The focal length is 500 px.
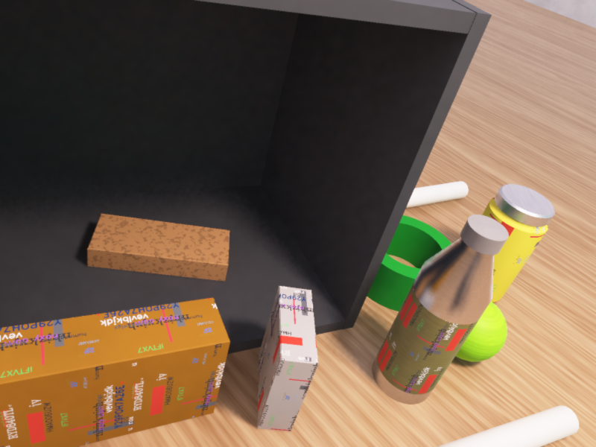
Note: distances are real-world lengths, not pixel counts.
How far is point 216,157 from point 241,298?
18.6cm

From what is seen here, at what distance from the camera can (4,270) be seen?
0.434 metres

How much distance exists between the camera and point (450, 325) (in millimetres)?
378

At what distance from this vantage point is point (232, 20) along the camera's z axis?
487mm

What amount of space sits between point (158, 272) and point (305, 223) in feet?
0.526

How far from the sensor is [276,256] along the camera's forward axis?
533mm

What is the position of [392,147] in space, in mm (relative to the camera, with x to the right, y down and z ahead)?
(75, -60, 398)

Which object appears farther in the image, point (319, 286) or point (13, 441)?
point (319, 286)

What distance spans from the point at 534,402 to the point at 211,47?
461 millimetres

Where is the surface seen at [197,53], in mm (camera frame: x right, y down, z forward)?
(-98, -167, 493)

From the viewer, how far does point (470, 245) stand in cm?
35.5

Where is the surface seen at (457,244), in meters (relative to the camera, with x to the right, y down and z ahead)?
(0.117, 0.016, 0.369)

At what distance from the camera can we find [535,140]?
1.032m

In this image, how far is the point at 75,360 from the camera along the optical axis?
0.982 ft

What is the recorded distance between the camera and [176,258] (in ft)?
1.520

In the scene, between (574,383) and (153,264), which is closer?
(153,264)

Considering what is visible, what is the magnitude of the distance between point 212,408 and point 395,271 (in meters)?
0.222

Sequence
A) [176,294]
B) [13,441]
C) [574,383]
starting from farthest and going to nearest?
[574,383] > [176,294] > [13,441]

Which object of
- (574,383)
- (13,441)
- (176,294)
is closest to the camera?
(13,441)

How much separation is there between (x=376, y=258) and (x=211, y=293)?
6.17 inches

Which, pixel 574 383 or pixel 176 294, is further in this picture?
pixel 574 383

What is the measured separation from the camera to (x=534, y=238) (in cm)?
51.1

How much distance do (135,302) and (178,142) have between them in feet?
0.626
